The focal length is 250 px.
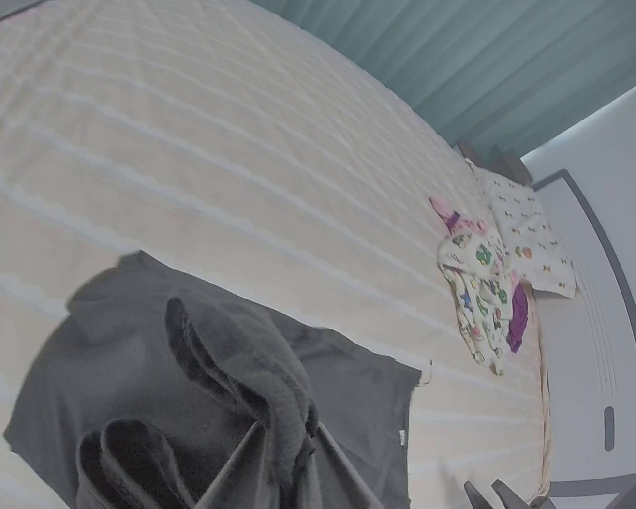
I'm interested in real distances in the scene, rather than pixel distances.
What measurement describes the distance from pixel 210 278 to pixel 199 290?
17 millimetres

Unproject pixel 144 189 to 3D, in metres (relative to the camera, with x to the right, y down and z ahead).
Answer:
(-0.177, -0.074, 0.225)

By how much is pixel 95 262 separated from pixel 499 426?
2.556 feet

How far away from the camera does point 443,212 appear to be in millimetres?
613

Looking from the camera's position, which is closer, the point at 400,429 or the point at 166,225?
the point at 166,225

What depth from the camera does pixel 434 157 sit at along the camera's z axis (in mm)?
854

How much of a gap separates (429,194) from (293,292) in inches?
21.05

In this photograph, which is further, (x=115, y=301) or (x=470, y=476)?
(x=470, y=476)

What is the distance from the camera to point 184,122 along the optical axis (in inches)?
11.63

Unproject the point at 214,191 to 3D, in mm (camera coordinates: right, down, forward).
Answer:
(-117, -74, 273)

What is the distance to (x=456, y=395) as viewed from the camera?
0.376m

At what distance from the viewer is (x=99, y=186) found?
0.197 m

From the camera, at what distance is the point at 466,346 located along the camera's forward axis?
45.3 cm

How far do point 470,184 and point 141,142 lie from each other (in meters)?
1.148

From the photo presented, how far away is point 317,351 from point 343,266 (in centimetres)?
12.6

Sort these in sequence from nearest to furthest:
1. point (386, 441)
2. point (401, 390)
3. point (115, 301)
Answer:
point (115, 301), point (386, 441), point (401, 390)

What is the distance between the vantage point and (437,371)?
36.8 centimetres

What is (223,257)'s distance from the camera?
0.243m

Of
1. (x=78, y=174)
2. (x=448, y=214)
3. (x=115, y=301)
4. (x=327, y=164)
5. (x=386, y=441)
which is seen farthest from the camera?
(x=448, y=214)

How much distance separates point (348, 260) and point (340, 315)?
0.085 metres

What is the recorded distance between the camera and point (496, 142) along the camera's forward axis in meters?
1.454

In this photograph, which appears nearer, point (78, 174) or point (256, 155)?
point (78, 174)

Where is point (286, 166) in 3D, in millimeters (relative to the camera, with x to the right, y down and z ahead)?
(-45, -130, 363)
